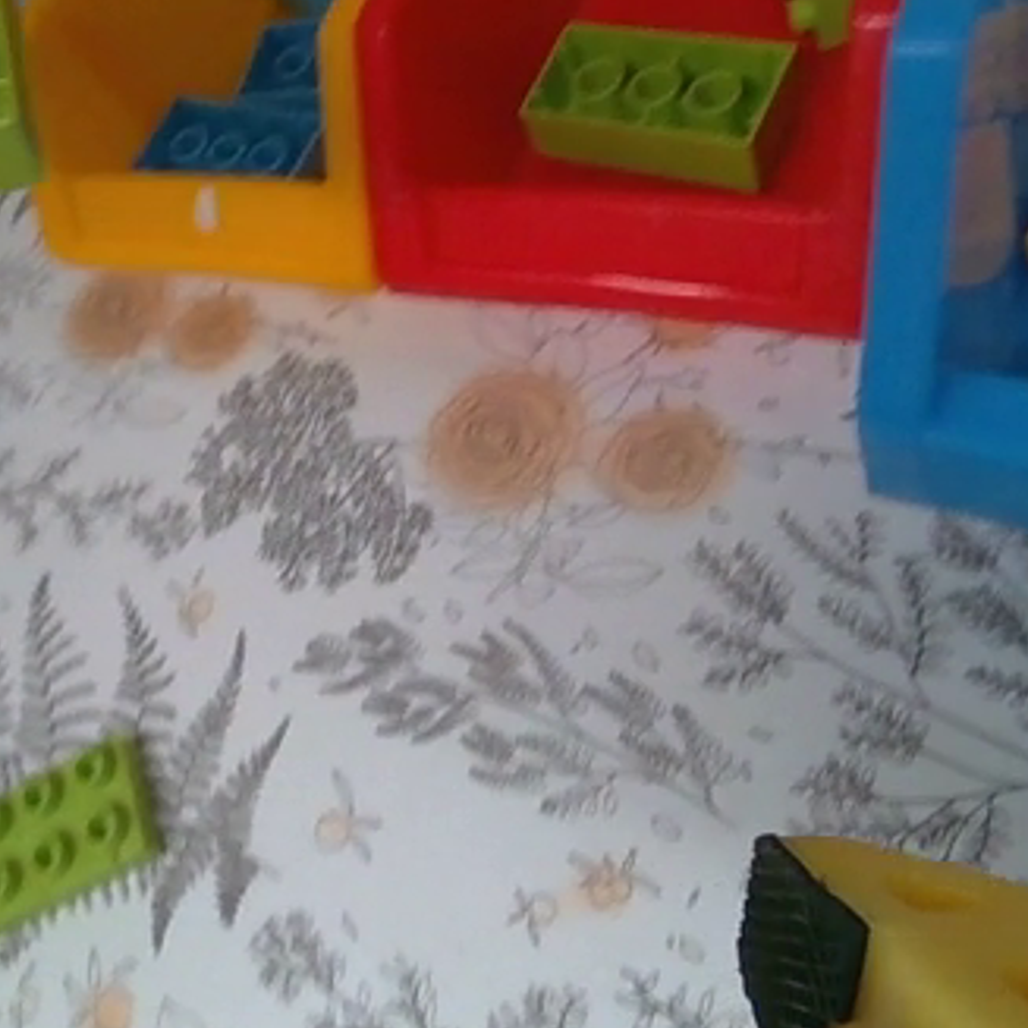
**If the green brick near x=70, y=828 is tapped gently on its right side as the camera sees it, so it shifts a bit, are the green lego near x=680, y=105 and the green brick near x=70, y=828 further apart or closer together afterwards?**
further apart

**Cropping away the half of the image without the green lego near x=680, y=105, which half would be kept, left or right?**
right

